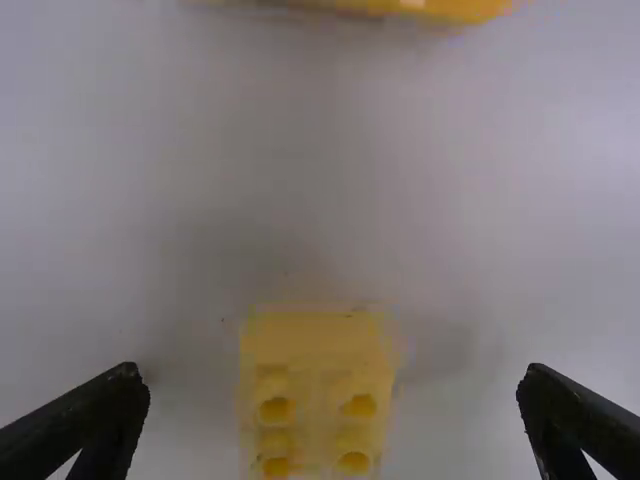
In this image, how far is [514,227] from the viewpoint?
0.094 meters

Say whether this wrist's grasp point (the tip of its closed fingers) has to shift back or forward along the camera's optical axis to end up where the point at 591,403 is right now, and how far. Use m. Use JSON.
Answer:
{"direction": "back", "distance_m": 0.024}

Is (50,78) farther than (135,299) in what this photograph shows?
No

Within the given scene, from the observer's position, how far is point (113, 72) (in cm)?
7.2

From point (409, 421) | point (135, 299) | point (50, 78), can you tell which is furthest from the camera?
point (409, 421)

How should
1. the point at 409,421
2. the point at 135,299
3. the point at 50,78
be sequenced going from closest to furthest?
the point at 50,78 < the point at 135,299 < the point at 409,421

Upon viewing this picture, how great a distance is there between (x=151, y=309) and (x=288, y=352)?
0.122 feet

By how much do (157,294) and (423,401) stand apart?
80 millimetres

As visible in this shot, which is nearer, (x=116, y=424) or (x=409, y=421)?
(x=116, y=424)

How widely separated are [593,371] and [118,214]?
0.137 m

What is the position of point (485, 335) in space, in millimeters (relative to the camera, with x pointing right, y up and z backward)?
(43, -25, -107)

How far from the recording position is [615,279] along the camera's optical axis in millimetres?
104

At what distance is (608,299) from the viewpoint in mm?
106

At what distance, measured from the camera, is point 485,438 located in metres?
0.124

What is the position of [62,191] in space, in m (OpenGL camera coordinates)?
(-0.055, 0.011, -0.080)

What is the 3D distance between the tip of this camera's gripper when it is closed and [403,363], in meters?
0.024

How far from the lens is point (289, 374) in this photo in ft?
0.256

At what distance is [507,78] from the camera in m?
0.080

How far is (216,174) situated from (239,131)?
0.40 inches

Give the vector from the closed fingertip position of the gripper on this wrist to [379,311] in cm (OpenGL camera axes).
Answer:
(1.2, 1.7, -0.5)

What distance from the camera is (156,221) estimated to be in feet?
0.277

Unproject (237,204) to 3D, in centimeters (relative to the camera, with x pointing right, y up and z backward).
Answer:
(-2.0, 0.9, -8.5)

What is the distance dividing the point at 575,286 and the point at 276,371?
82 millimetres

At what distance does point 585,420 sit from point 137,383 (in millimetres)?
95

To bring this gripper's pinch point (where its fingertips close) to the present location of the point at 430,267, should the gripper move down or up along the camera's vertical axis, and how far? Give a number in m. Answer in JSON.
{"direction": "up", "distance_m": 0.029}

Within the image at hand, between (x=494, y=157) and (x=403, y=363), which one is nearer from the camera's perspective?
(x=494, y=157)

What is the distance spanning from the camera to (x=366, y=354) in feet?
0.263
